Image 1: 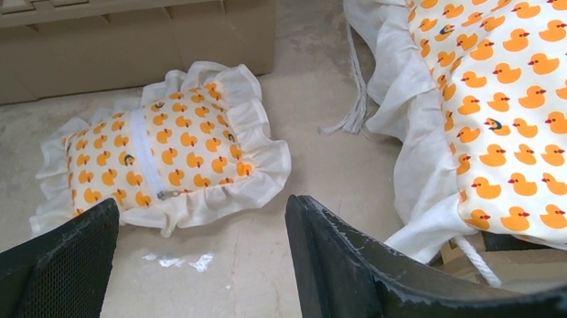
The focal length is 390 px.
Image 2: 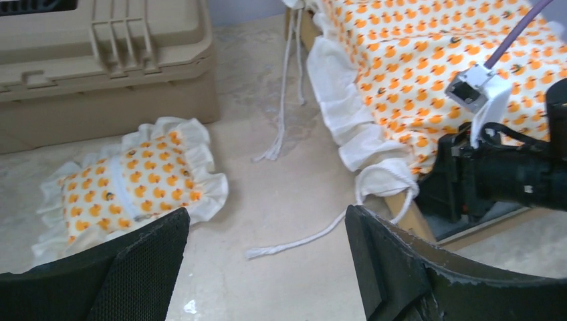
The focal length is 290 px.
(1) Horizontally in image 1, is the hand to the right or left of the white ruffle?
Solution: right
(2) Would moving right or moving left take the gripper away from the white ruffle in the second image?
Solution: right
